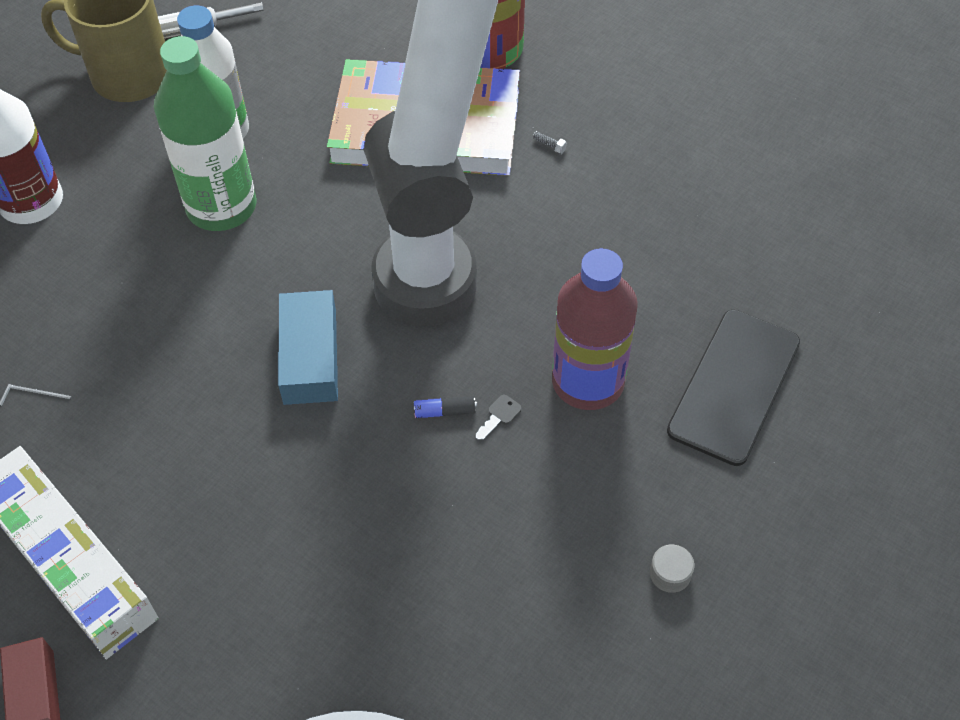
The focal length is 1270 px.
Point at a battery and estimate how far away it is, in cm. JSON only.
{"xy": [445, 407], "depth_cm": 103.4}
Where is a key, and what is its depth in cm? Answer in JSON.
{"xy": [499, 415], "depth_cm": 104.0}
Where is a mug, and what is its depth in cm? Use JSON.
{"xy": [115, 47], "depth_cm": 118.6}
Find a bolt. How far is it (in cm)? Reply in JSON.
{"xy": [551, 142], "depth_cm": 119.9}
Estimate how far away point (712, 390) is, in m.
1.047
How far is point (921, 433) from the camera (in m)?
1.032
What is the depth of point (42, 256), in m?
1.139
